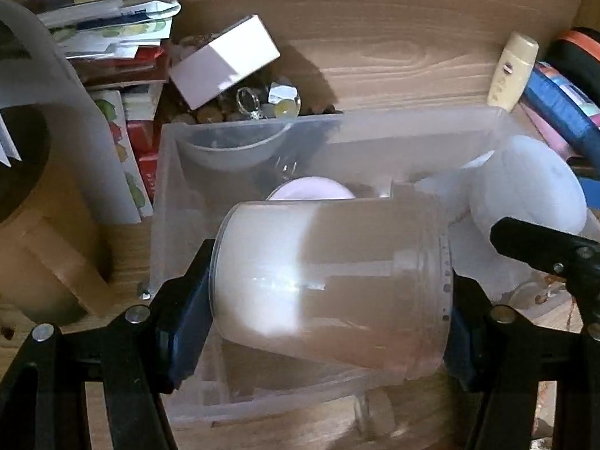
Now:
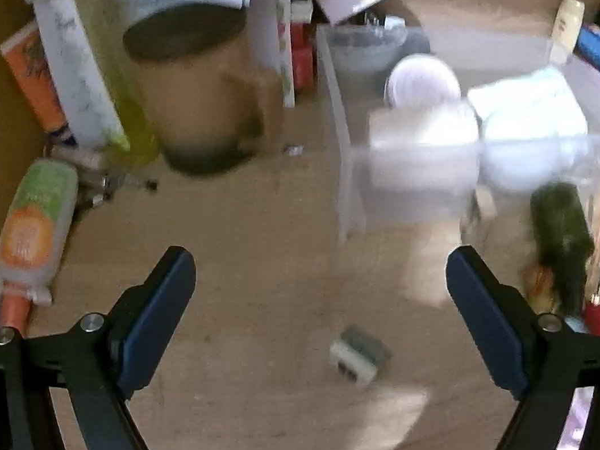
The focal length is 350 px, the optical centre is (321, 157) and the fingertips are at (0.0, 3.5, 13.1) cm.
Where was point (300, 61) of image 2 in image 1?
[150, 166]
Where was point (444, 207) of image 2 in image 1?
[332, 378]
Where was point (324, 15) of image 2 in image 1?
[181, 98]
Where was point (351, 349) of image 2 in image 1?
out of view
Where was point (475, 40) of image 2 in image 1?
[388, 120]
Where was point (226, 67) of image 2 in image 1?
[25, 239]
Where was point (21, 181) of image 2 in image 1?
out of view
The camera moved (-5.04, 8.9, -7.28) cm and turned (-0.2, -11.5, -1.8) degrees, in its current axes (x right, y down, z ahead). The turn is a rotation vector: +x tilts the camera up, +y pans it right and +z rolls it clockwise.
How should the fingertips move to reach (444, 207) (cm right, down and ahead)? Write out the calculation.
Match in image 1: (332, 378)
Lens distortion: too large to triangulate
Depth ≈ 21.7 cm
Right of the camera ≈ 8.0 cm
Down from the camera ≈ 3.3 cm
Offset = (right, down, depth) - fingertips = (8.0, 3.3, 21.7) - (0.0, 3.5, 13.1) = (8.0, -0.2, 8.6) cm
Between the fingers? no
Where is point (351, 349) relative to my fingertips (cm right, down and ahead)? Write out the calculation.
Match in image 1: out of view, so can't triangulate
Depth ≈ 14.0 cm
Right of the camera ≈ 1.4 cm
Down from the camera ≈ 8.7 cm
Offset = (right, down, depth) - fingertips = (1.4, 8.7, 14.0) - (0.0, 3.5, 13.1) = (1.4, 5.2, 0.9) cm
Between the fingers? no
